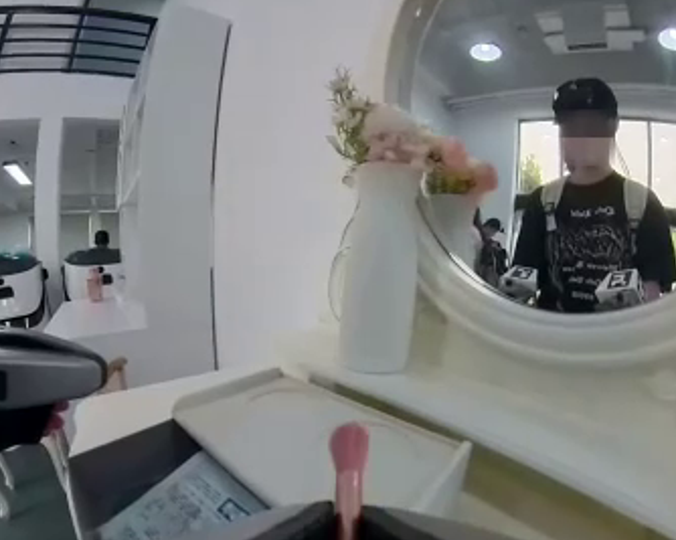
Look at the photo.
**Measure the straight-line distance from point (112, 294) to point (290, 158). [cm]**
155.2 centimetres

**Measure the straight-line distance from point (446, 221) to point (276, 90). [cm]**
56.1 centimetres

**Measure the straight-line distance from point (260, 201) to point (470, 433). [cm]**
71.8 centimetres

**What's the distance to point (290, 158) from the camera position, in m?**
0.665 metres

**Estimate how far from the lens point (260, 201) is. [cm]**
78.7 centimetres

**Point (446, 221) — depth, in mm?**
439 millimetres

